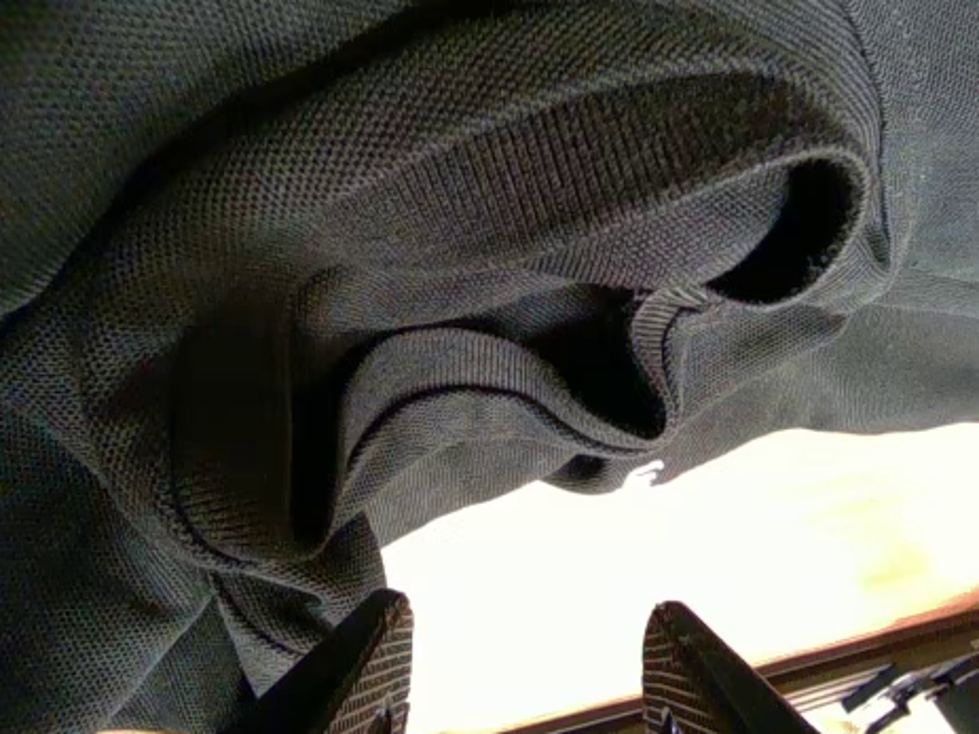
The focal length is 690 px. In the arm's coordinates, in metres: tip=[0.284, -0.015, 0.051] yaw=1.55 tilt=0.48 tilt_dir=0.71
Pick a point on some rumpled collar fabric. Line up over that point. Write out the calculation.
Rumpled collar fabric: at (383, 252)
Spot straight below the gripper: (445, 392)
Gap right in the image ≈ -0.007 m
Gap up in the image ≈ 0.040 m
Image right, in the arm's axes = (cos(yaw), sin(yaw)) = (cos(1.55), sin(1.55)) = (0.021, 1.000)
Image up, in the arm's axes = (-sin(yaw), cos(yaw)) = (-1.000, 0.021)
Move = gap right × image right + gap up × image up = -0.007 × (0.021, 1.000) + 0.040 × (-1.000, 0.021) = (-0.040, -0.006) m
Goal = tip + move = (0.284, -0.015) + (-0.040, -0.006) = (0.244, -0.021) m
Length of the move = √((-0.040)² + (-0.006)²) = 0.040 m
Already lined up (within 0.02 m)? 0.040 ≥ 0.02, so no
